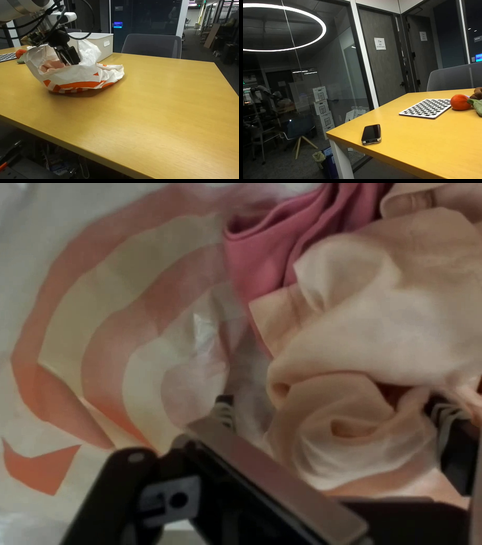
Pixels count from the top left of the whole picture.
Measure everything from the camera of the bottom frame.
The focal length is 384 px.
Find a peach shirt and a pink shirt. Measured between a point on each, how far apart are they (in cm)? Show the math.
Peach shirt: at (392, 309), depth ≈ 12.9 cm
Pink shirt: at (281, 247), depth ≈ 16.2 cm
Difference across the image ≈ 4.6 cm
Depth difference = 16.2 - 12.9 = 3.3 cm
Straight-line distance = sqrt(difference across the image^2 + depth difference^2) = sqrt(4.6^2 + 3.3^2) = 5.7 cm
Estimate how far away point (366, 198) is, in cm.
15.1
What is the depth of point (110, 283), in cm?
16.7
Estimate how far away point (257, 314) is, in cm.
18.2
